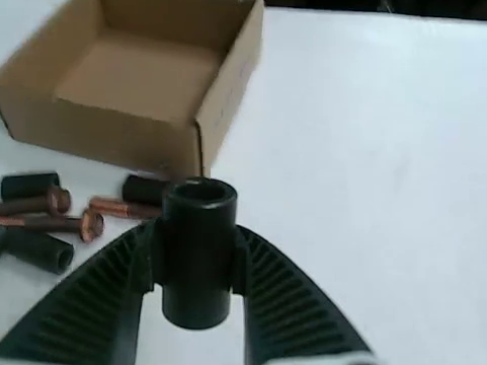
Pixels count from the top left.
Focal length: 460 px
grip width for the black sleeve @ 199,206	21 millimeters.
